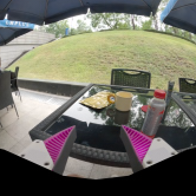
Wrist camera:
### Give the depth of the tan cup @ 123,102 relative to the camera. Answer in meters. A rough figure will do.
0.50 m.

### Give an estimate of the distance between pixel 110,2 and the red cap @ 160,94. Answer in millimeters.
1975 mm.

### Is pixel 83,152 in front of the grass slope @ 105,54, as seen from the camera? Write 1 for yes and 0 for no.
1

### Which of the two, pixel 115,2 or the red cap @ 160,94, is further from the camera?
Pixel 115,2.

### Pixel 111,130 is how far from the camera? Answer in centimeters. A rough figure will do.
39 cm.

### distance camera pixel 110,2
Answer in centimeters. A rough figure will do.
126 cm.

